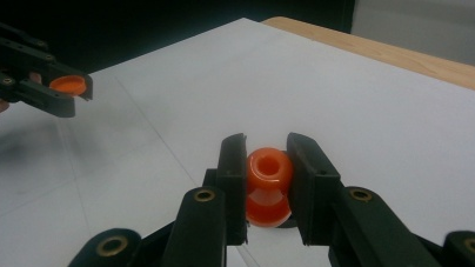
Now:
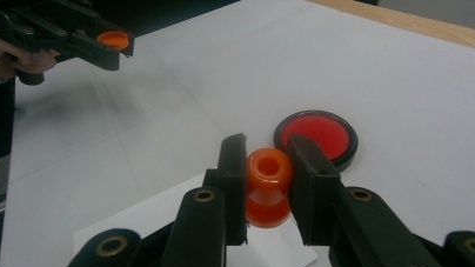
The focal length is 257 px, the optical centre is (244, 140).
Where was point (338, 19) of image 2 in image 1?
[309, 48]
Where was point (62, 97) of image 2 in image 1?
[20, 136]
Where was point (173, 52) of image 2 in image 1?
[143, 84]
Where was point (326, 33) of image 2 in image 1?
[297, 63]
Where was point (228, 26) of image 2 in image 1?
[201, 56]
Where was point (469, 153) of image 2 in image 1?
[441, 194]
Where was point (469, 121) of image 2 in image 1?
[439, 158]
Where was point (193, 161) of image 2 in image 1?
[155, 211]
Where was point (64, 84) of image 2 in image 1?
[23, 121]
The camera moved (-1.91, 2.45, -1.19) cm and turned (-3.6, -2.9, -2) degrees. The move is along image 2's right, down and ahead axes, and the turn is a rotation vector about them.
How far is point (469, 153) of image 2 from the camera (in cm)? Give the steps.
In image 1: (441, 194)
Lens distortion: small
With the camera's turn undone = (441, 194) rotated by (3.6, 2.9, 2) degrees = (458, 186)
Shift in y = 186 - 153 = 33 px
Pixels from centre = 186 - 140 = 46 px
Depth = (focal length · move down - pixels from centre · move ahead) / shift = (257 · 2.45 - 46 · (-1.19)) / 33 = (629.65 - (-54.74)) / 33 = 684.39 / 33 = 20.7 cm
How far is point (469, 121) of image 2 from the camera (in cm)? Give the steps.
In image 1: (439, 158)
Lens distortion: small
With the camera's turn undone = (439, 158) rotated by (3.6, 2.9, 2) degrees = (459, 150)
Shift in y = 150 - 121 = 29 px
Pixels from centre = 150 - 140 = 10 px
Depth = (focal length · move down - pixels from centre · move ahead) / shift = (257 · 2.45 - 10 · (-1.19)) / 29 = (629.65 - (-11.9)) / 29 = 641.55 / 29 = 22.1 cm
